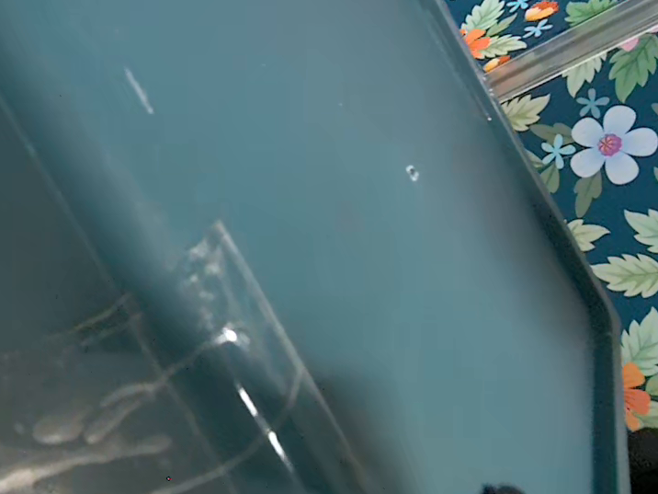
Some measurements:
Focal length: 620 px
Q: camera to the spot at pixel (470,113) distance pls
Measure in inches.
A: 8.6 inches.
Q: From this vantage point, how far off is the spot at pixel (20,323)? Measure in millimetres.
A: 95 millimetres.
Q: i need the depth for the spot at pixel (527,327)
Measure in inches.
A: 7.6 inches.
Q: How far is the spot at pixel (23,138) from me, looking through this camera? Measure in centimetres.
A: 7.9 centimetres.
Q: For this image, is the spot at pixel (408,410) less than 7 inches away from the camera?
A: Yes.
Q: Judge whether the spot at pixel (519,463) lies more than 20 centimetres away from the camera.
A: No.
